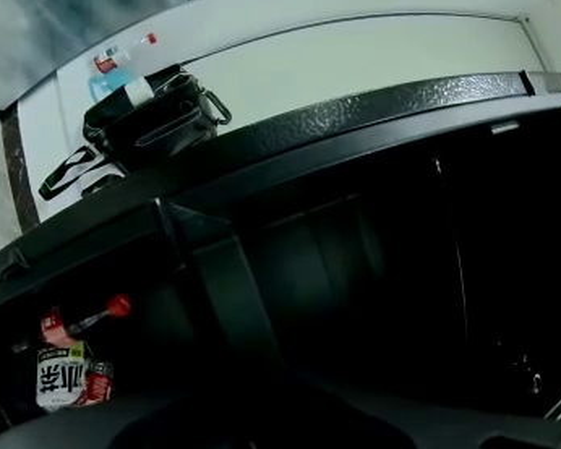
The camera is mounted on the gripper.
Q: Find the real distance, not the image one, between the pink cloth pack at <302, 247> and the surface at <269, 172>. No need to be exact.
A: Pink cloth pack not found.
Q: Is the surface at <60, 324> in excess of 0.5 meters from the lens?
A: No.
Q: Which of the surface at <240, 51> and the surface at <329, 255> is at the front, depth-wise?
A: The surface at <329, 255>.
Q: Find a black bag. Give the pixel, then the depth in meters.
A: <151, 117>, 0.52 meters
